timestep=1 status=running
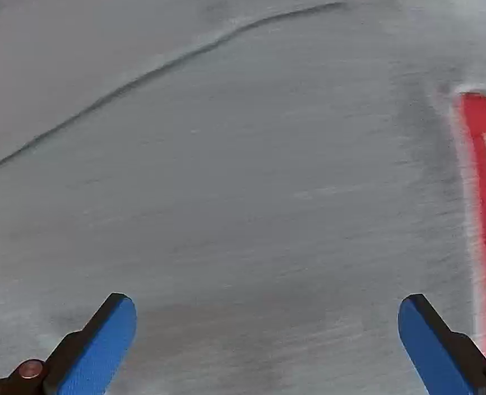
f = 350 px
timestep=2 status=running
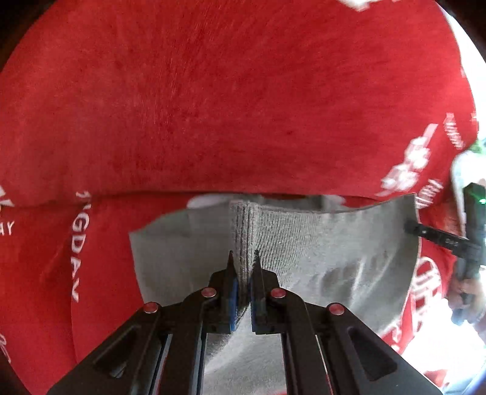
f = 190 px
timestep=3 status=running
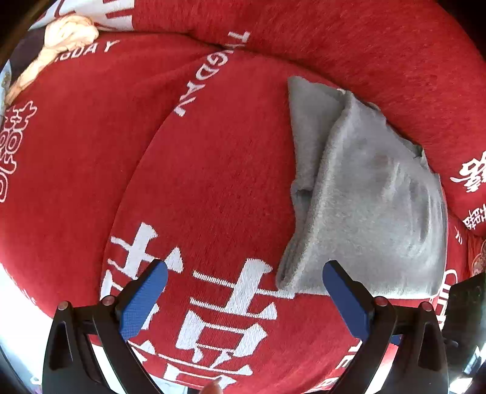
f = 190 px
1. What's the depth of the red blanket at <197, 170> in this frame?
179 mm from the camera.
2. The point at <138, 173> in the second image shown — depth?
About 202 mm from the camera.
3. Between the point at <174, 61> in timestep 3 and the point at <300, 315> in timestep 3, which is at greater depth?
It would be the point at <174, 61> in timestep 3.
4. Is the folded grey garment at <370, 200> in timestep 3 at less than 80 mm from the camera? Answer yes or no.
No
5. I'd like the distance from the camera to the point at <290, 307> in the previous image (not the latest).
Roughly 67 mm from the viewpoint.
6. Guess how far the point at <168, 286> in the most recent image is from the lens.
About 150 mm from the camera.
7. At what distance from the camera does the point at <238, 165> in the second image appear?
Looks like 215 mm.
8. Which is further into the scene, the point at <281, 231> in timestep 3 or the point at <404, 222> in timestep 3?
The farther one is the point at <404, 222> in timestep 3.
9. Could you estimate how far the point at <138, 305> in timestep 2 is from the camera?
Depth: 182 mm.
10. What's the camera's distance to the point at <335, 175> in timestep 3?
Its depth is about 187 mm.
